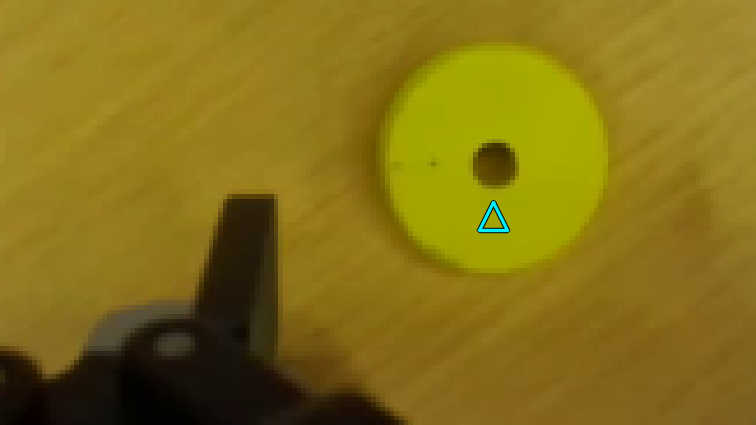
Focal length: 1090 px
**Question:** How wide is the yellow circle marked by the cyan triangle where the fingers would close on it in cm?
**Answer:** about 4 centimeters

